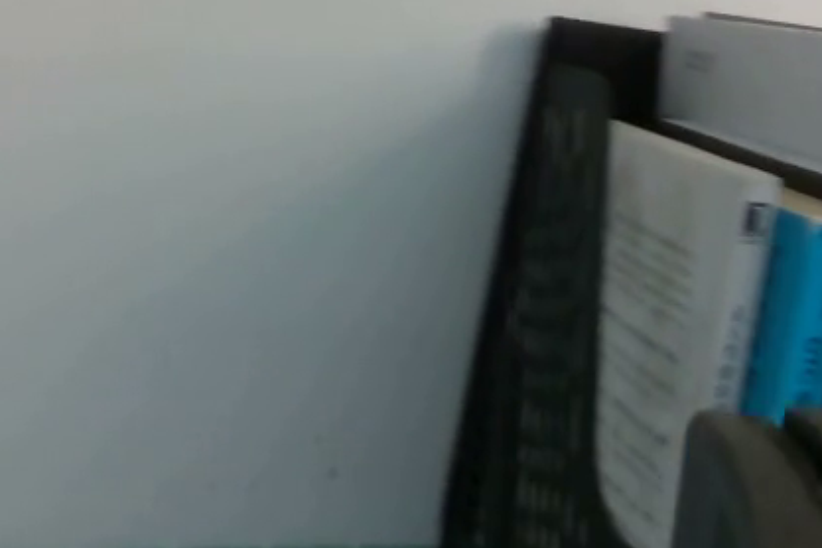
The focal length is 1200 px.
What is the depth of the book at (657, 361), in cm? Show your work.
Real span ≈ 14.8 cm
Edge pixels: (624, 537), (697, 149)
Span in pixels = sqrt((697 - 624)^2 + (537 - 149)^2) = 395 px
Distance = focal length * real span / span in pixels = 1200 * 14.8 / 395 = 45.0 cm
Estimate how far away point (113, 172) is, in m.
0.563
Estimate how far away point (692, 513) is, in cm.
11.1
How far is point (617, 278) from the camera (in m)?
0.474
